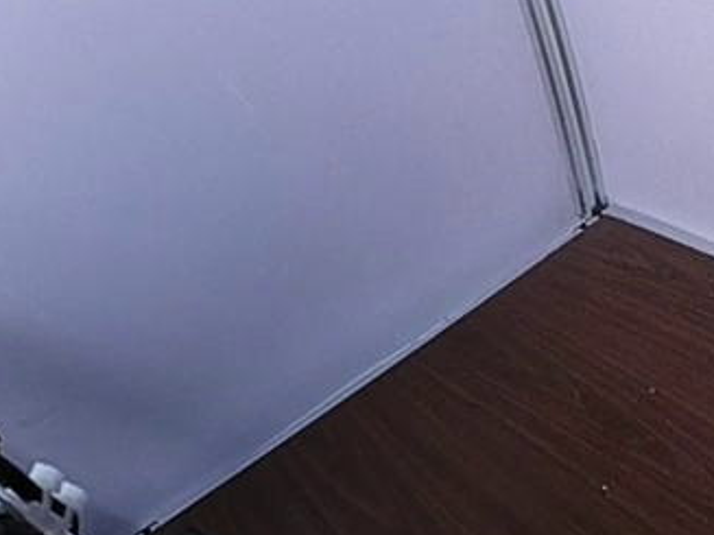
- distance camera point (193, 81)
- Point (193, 81) appears at a camera distance of 0.627 meters.
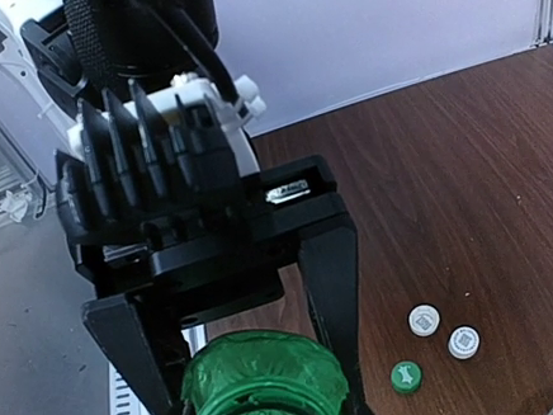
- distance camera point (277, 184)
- Point (277, 184) appears at a camera distance of 0.152 meters.
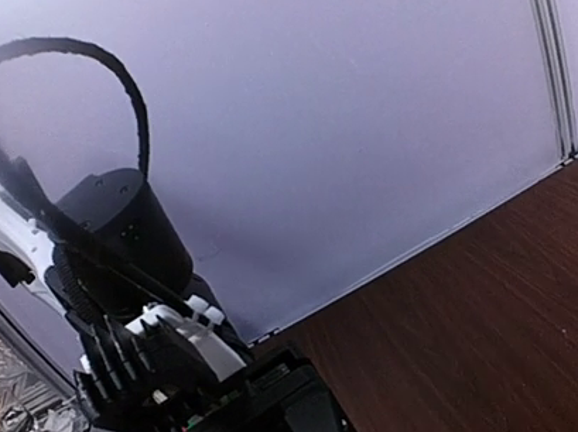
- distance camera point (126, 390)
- Point (126, 390) appears at a camera distance of 0.121 meters.
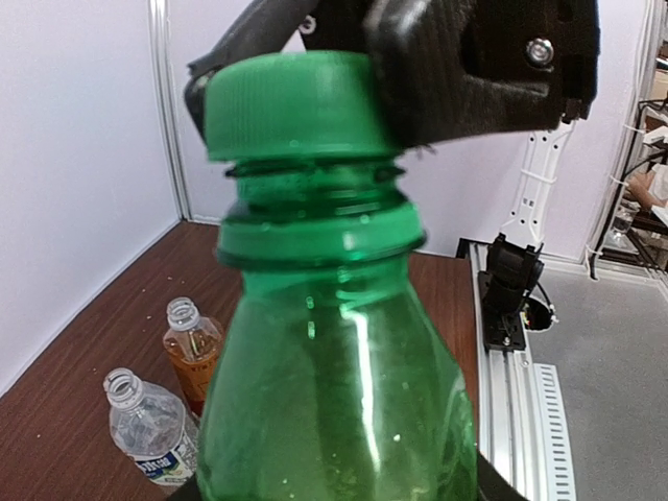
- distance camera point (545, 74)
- Point (545, 74) appears at a camera distance of 0.068 meters.
